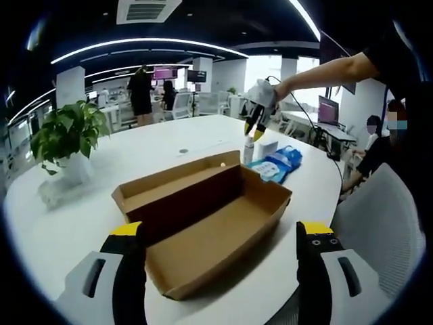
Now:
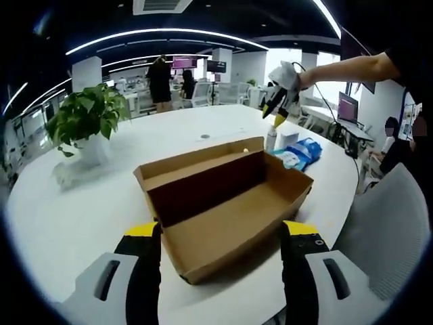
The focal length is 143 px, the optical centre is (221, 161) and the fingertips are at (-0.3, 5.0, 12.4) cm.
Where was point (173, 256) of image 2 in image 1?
[155, 275]
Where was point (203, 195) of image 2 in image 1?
[181, 213]
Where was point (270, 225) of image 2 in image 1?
[252, 238]
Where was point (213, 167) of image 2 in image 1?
[191, 185]
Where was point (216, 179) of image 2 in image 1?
[193, 197]
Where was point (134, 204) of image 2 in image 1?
[115, 223]
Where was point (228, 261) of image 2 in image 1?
[209, 277]
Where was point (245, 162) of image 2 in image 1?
[222, 177]
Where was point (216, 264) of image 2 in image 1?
[200, 280]
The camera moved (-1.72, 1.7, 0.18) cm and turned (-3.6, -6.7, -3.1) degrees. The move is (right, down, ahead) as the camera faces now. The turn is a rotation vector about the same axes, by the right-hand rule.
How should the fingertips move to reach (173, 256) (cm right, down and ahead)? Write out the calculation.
In image 1: (155, 275)
Lens distortion: too large to triangulate
Depth by eye ≈ 13.2 cm
Right of the camera ≈ -5.6 cm
Down from the camera ≈ 11.1 cm
Offset = (right, down, depth) - fingertips = (-5.6, 11.1, 13.2) - (-0.3, 5.0, 12.4) = (-5.3, 6.1, 0.8) cm
Would the fingertips close on that exact spot? no
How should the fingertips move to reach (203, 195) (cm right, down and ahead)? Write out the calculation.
In image 1: (181, 213)
Lens distortion: small
Without the rotation = (181, 213) rotated by (3.6, 6.7, 3.1) degrees = (197, 200)
Shift in x = 197 - 203 = -6 px, too small to triangulate
Depth by eye ≈ 28.9 cm
Right of the camera ≈ -3.8 cm
Down from the camera ≈ 7.1 cm
Offset = (right, down, depth) - fingertips = (-3.8, 7.1, 28.9) - (-0.3, 5.0, 12.4) = (-3.5, 2.1, 16.5) cm
Would the fingertips close on that exact spot? no
